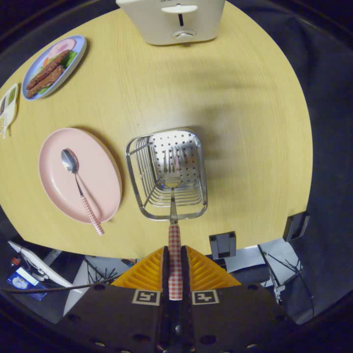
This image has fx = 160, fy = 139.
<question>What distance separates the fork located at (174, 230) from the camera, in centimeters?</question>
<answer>Approximately 15cm.</answer>
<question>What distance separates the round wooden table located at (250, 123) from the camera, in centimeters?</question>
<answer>Approximately 22cm.</answer>
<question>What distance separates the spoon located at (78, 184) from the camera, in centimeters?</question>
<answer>Approximately 26cm.</answer>
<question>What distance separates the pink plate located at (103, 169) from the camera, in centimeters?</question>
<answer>Approximately 25cm.</answer>
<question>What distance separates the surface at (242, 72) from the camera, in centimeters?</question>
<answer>Approximately 18cm.</answer>
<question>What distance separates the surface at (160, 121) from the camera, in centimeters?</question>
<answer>Approximately 22cm.</answer>
